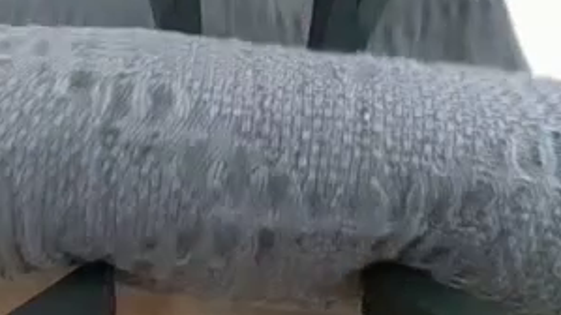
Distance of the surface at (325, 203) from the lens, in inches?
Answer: 3.8 in
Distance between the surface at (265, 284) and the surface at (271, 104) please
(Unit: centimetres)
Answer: 3.1 cm
